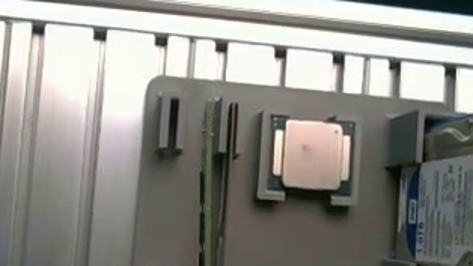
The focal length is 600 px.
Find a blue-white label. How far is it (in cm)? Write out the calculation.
Position in the image: (457, 200)
Edges: (457, 158), (457, 262)
Apparent span = 262 - 158 = 104 px
True span ≈ 5.6 cm
Distance = focal length × true span / apparent span = 600 × 5.6 / 104 = 32.3 cm
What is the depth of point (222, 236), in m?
0.369
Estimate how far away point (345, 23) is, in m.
0.401
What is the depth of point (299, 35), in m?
0.397
